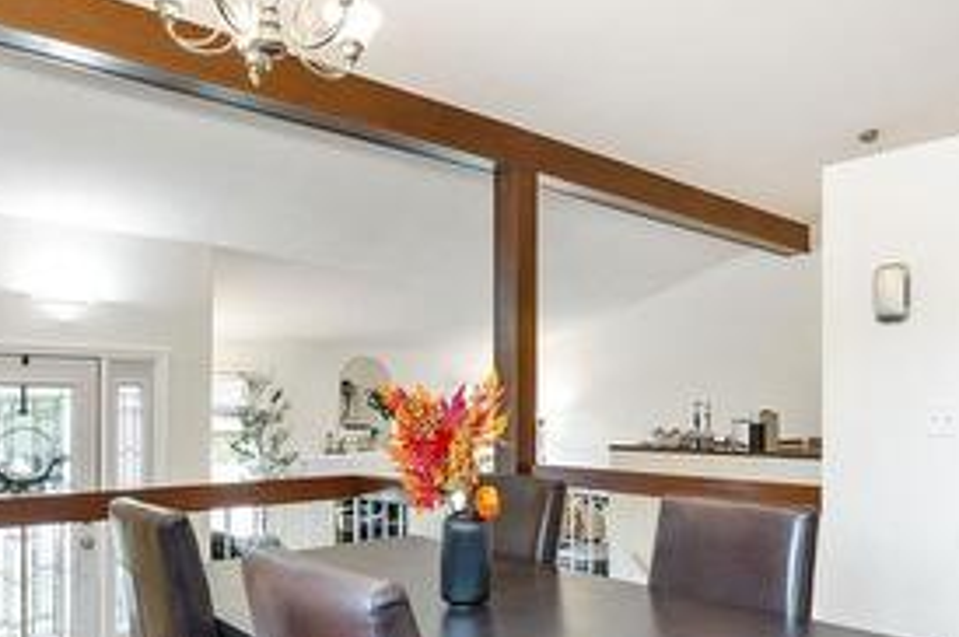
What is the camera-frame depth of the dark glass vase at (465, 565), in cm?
192.7
